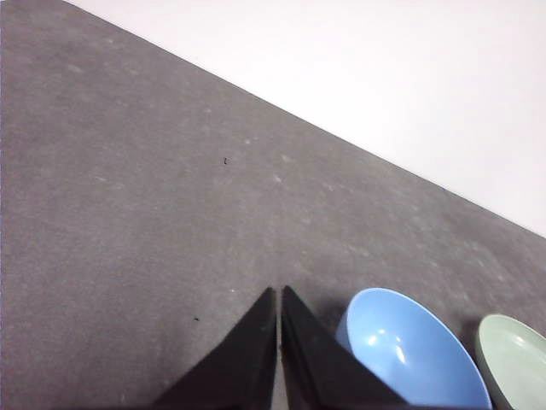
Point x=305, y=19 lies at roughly 65.1 cm from the camera.
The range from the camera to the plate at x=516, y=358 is 48.7 cm.
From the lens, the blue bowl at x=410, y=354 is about 35.7 cm away.
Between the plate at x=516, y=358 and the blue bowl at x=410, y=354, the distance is 22.5 cm.
